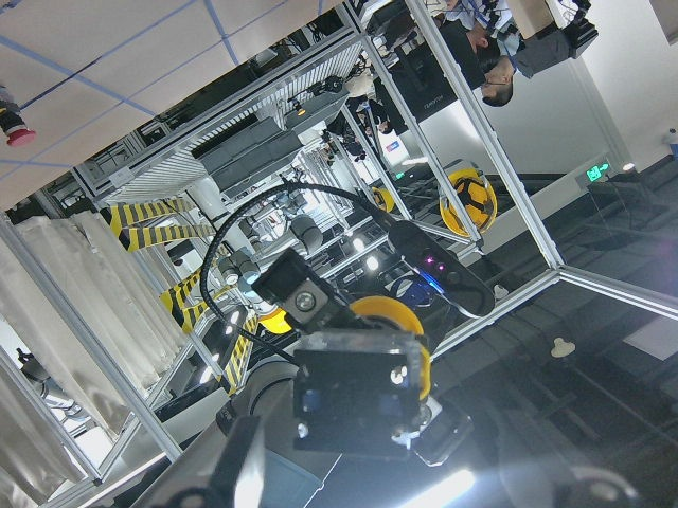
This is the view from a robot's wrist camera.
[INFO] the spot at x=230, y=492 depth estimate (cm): 13.1
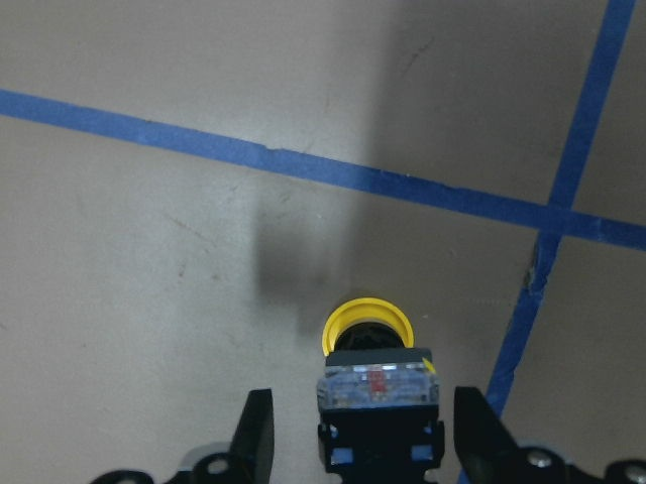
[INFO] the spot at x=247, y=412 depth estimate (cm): 13.7
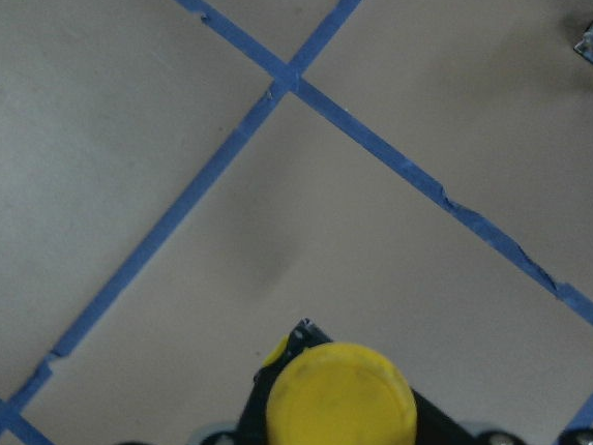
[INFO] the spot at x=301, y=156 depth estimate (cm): 26.5
